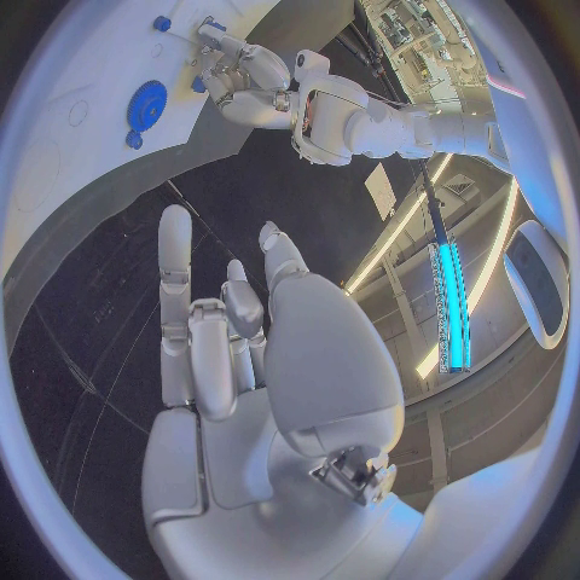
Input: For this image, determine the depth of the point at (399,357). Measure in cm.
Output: 221.5 centimetres
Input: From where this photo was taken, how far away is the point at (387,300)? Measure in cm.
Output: 254.9 centimetres
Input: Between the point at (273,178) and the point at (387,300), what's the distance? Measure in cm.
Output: 258.6 centimetres
